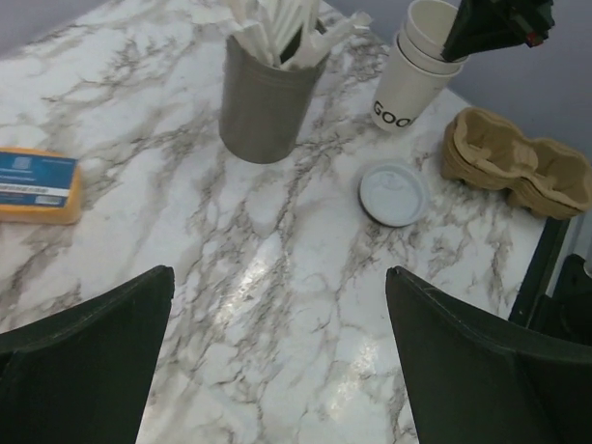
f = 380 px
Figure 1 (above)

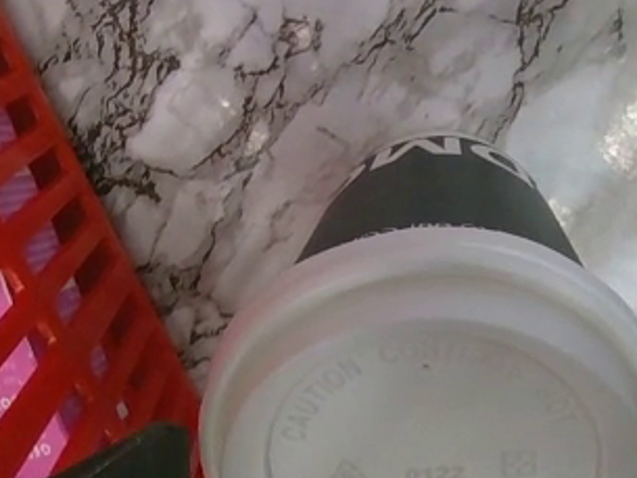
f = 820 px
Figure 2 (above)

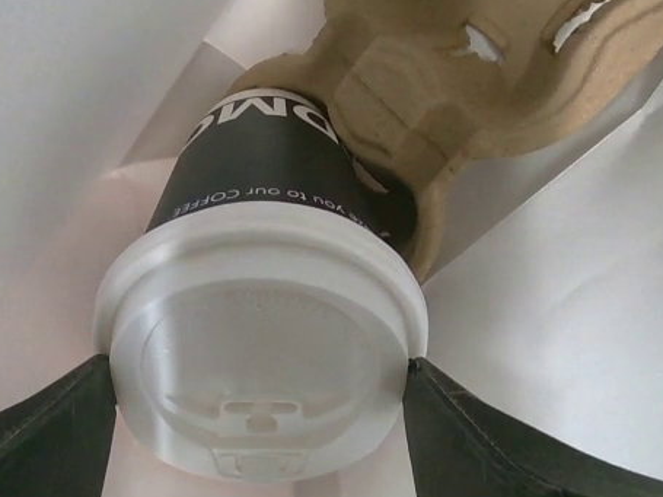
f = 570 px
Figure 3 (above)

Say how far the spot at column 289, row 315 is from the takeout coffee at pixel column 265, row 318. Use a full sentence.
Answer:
The Euclidean distance from the spot at column 289, row 315 to the takeout coffee at pixel column 265, row 318 measures 0.6 cm.
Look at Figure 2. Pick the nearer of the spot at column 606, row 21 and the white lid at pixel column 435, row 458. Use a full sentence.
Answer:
For the spot at column 606, row 21 versus the white lid at pixel column 435, row 458, closer to the camera is the white lid at pixel column 435, row 458.
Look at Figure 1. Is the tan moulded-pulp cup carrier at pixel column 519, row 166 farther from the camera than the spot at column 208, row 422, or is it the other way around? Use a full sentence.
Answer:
Comparing the spot at column 208, row 422 and the tan moulded-pulp cup carrier at pixel column 519, row 166, the more distant object is the tan moulded-pulp cup carrier at pixel column 519, row 166.
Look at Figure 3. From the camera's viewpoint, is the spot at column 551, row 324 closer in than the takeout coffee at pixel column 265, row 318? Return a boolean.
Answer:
false
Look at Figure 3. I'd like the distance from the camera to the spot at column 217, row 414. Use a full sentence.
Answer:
The range from the camera to the spot at column 217, row 414 is 14.7 cm.
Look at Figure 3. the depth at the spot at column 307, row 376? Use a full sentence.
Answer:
The distance between the camera and the spot at column 307, row 376 comes out to 14.5 cm.
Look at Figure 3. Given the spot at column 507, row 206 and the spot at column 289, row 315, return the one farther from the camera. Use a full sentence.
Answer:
Looking at the spot at column 507, row 206 and the spot at column 289, row 315, the one further back is the spot at column 507, row 206.
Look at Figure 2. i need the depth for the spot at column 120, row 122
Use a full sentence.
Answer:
The spot at column 120, row 122 lies at roughly 25.4 cm from the camera.
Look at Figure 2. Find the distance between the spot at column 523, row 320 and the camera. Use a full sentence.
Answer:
Seen from the camera, the spot at column 523, row 320 lies at a depth of 12.4 cm.
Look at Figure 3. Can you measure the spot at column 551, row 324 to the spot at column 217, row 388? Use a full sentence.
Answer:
The vector from the spot at column 551, row 324 to the spot at column 217, row 388 has a length of 15.4 cm.
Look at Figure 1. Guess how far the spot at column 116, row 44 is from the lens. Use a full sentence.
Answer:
Looking through the camera, the spot at column 116, row 44 is about 52.1 cm away.
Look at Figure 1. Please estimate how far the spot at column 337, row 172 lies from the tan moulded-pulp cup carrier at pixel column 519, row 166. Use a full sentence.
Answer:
The straight-line distance between the spot at column 337, row 172 and the tan moulded-pulp cup carrier at pixel column 519, row 166 is 24.5 cm.
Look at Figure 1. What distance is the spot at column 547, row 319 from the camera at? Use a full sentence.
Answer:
The spot at column 547, row 319 lies at roughly 48.9 cm from the camera.
